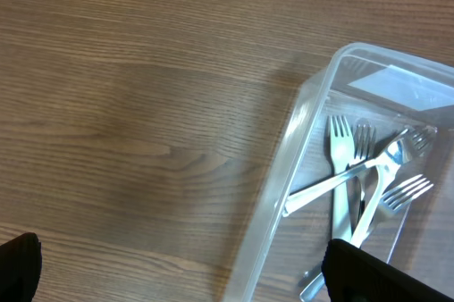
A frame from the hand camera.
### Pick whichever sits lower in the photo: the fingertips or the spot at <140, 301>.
In the photo, the spot at <140, 301> appears lower than the fingertips.

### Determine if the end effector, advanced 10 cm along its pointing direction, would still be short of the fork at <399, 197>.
Yes.

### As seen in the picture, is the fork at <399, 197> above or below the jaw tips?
The fork at <399, 197> appears above the jaw tips in the picture.

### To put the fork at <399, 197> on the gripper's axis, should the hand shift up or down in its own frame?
The gripper should go down.

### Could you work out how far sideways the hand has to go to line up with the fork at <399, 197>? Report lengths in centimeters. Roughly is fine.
Maybe 24 cm right.

